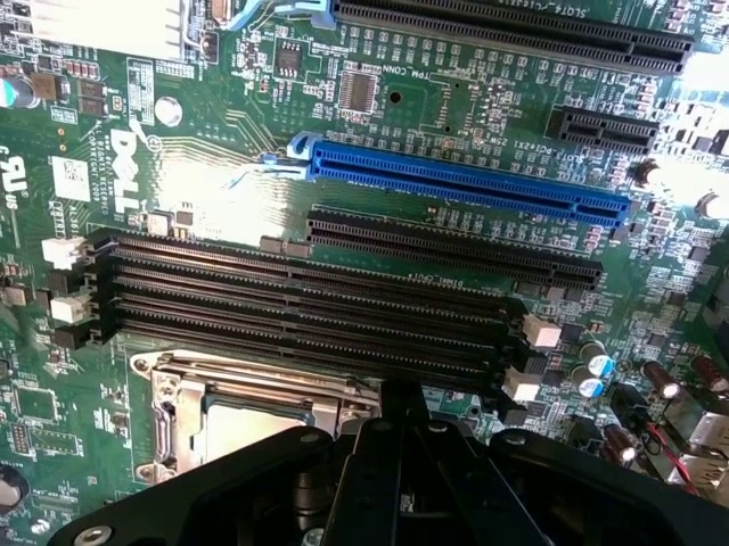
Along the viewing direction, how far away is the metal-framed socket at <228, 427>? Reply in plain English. The depth of the metal-framed socket at <228, 427> is 16.9 centimeters.
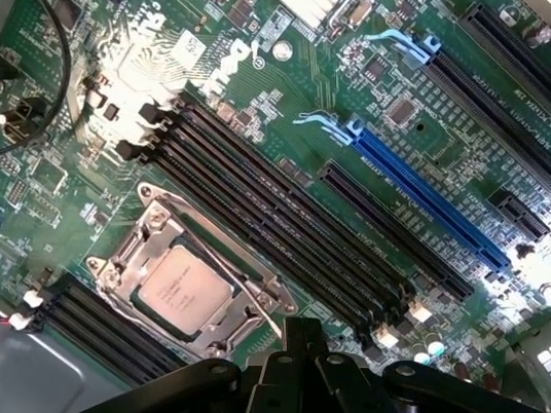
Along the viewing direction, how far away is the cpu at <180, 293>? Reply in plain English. The depth of the cpu at <180, 293> is 20.9 centimeters.
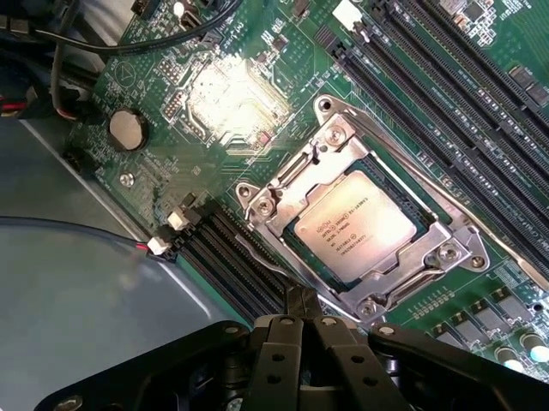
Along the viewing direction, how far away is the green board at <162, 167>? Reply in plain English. The depth of the green board at <162, 167> is 18.0 centimeters.
